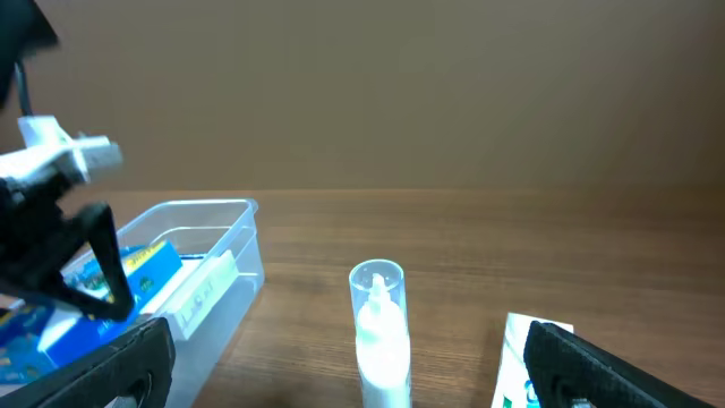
> Which direction of camera yaw, right or left, would take the container seen at (207, 227) farther from the middle of the image?
Right
> On which side should I place a label so it stays clear of the container seen at (207, 227), right or left?
Right
